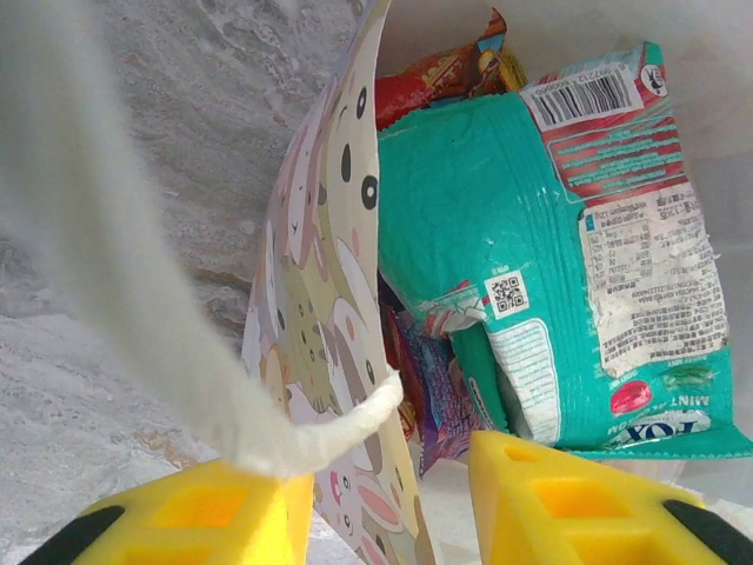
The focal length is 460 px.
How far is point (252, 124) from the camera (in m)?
0.329
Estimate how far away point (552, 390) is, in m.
0.143
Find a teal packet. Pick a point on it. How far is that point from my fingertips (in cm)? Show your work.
Where the fingertips would meet: pixel (388, 456), depth ≈ 9.3 cm
Teal packet: pixel (542, 218), depth ≈ 13.9 cm
Ahead = object depth - fingertip depth = 13.9 - 9.3 = 4.6 cm
Right of the fingertips ≈ 4.7 cm
Down from the fingertips ≈ -5.5 cm
Straight-line distance = √(ahead² + right² + down²) = √(4.6² + 4.7² + (-5.5)²) = 8.6 cm
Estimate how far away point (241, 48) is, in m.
0.326
